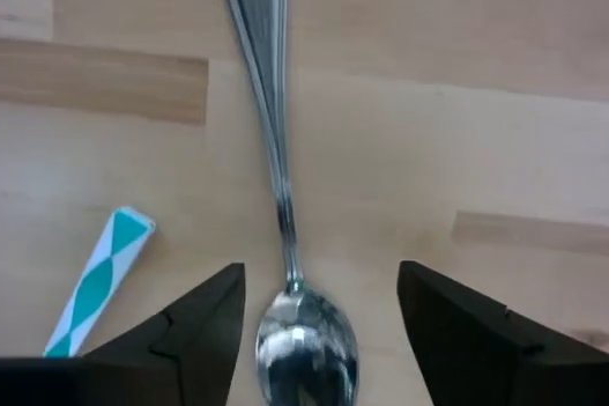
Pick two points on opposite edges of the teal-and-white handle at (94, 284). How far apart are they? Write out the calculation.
Actual size ≈ 1.3 cm
Opposite edges: (81, 277), (111, 295)
Size in pixels = sqrt((111 - 81)^2 + (295 - 277)^2) = 35 px
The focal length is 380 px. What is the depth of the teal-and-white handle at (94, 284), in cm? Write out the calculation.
Depth = focal length * actual size / size in pixels = 380 * 1.3 / 35 = 14.1 cm
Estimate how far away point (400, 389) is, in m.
0.160
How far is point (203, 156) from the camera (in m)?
0.135
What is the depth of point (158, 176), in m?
0.137
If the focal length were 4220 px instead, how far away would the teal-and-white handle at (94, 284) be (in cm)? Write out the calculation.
Depth = focal length * actual size / size in pixels = 4220 * 1.3 / 35 = 156.7 cm
